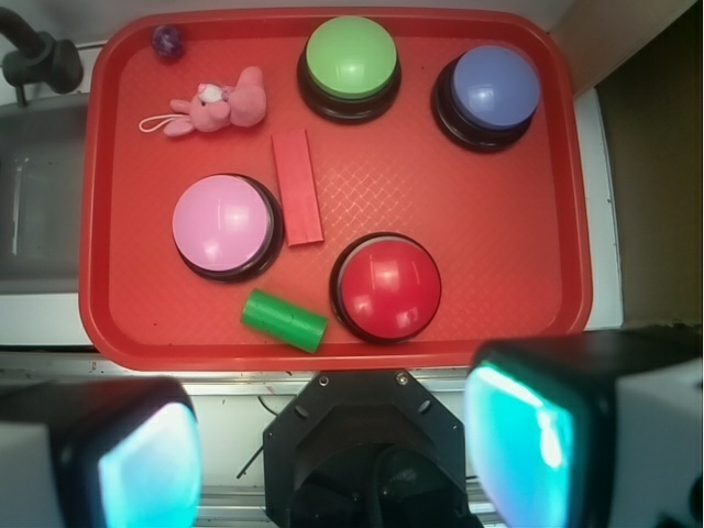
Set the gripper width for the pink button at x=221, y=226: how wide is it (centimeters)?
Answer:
7 cm
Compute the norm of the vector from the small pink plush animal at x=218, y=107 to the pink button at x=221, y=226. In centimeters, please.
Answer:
9 cm
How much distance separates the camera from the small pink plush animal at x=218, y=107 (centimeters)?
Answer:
27 cm
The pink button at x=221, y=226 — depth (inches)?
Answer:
10 in
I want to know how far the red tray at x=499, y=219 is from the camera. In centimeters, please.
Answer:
30 cm
